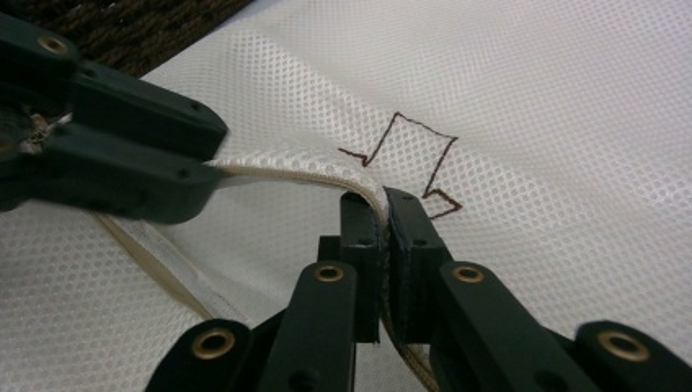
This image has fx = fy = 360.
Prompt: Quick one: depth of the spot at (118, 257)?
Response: 14.9cm

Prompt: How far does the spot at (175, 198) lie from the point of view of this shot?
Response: 9.4cm

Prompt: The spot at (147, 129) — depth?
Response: 9.9cm

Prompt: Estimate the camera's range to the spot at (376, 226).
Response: 8.7cm

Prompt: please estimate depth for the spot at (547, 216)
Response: 15.1cm

